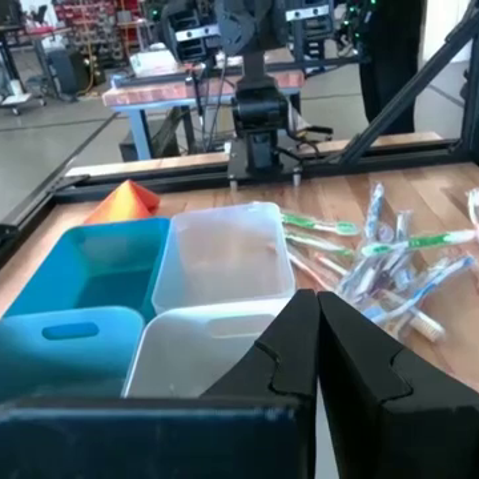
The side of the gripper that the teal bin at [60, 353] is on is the left.
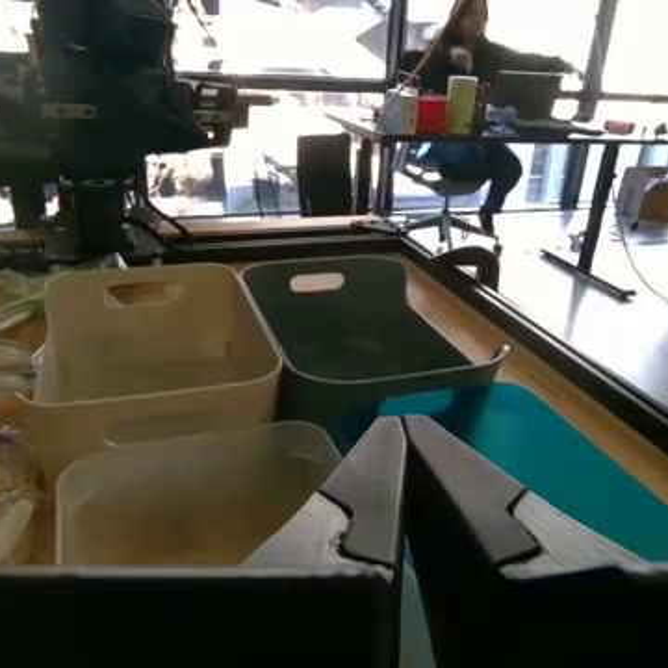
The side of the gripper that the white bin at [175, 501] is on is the left.
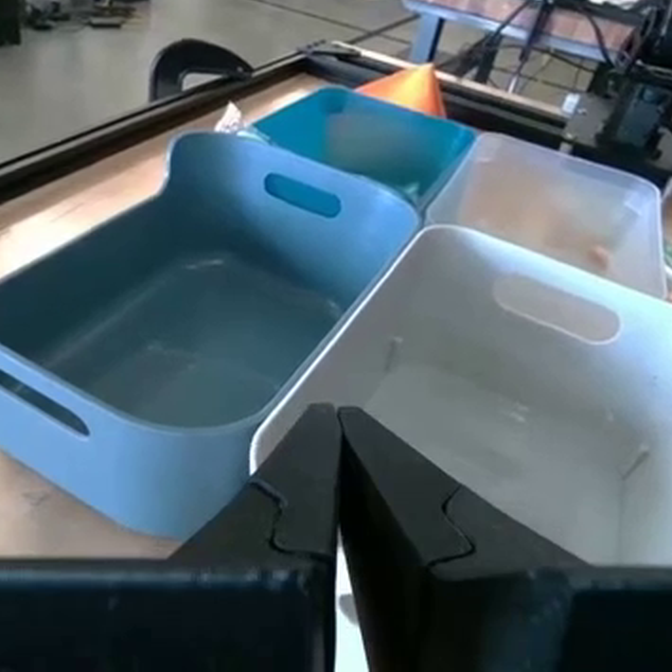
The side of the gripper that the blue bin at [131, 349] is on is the left.
